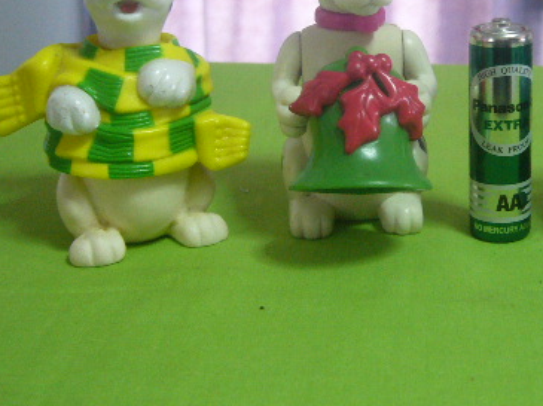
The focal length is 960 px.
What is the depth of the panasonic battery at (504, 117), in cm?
22.1
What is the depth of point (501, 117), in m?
0.214
